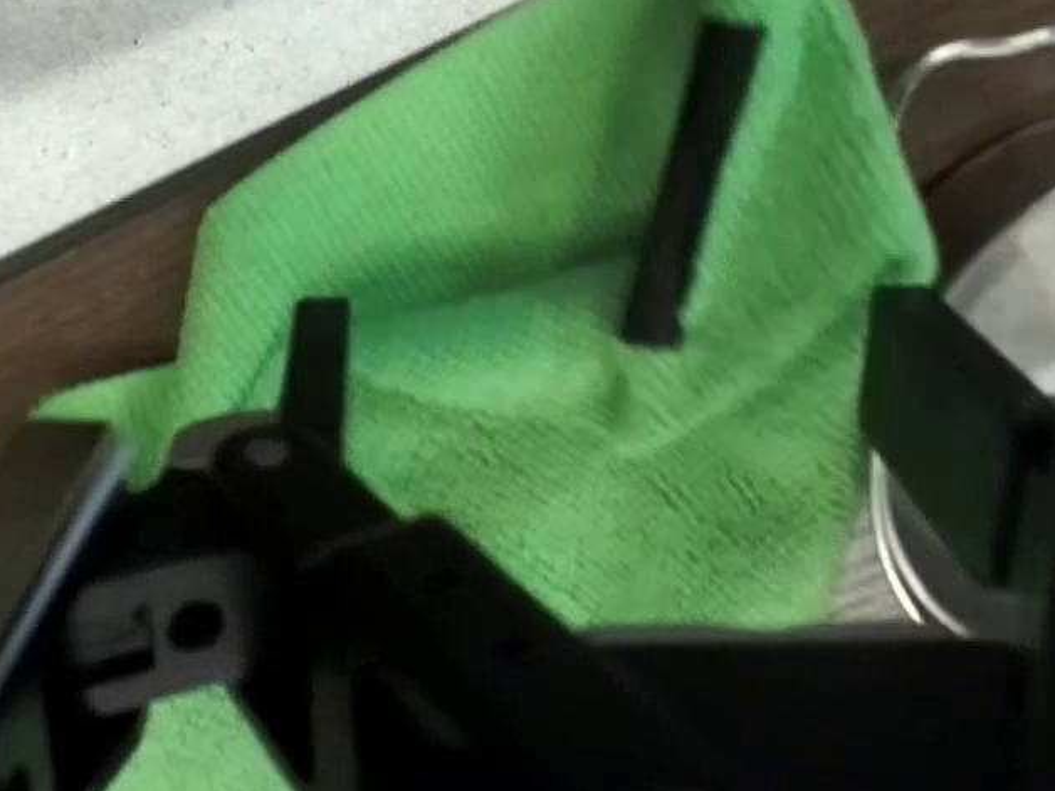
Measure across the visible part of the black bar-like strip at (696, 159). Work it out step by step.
Physical size ~ 4.9 cm
Edge pixels: (646, 346), (733, 25)
Apparent size = sqrt((733 - 646)**2 + (346 - 25)**2) = 333 px
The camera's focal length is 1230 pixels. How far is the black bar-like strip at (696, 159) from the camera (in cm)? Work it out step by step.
Distance from the camera = focal length * physical size / apparent size = 1230 * 4.9 / 333 = 18.1 cm
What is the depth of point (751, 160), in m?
0.18
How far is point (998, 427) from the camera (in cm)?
14.4
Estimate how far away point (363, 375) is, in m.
0.19
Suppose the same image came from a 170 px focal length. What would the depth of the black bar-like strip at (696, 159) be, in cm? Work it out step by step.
Distance from the camera = focal length * physical size / apparent size = 170 * 4.9 / 333 = 2.5 cm
